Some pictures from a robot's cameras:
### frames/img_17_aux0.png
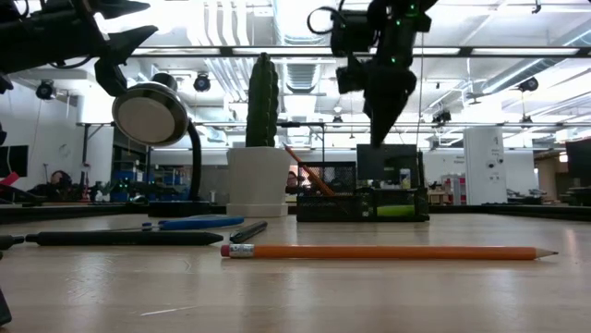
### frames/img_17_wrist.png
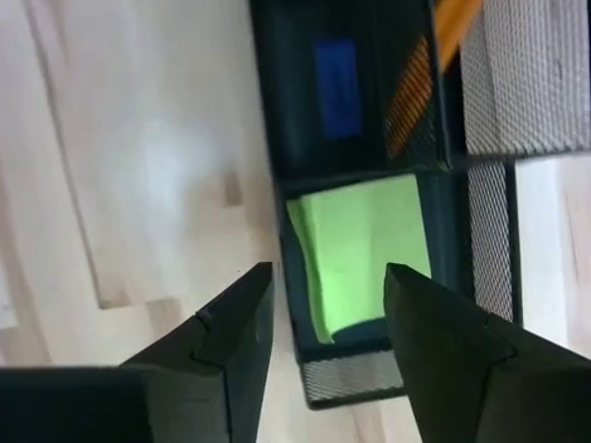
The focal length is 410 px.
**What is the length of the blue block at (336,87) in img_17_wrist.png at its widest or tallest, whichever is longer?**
~48 mm.

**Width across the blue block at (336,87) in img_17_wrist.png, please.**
~21 mm.

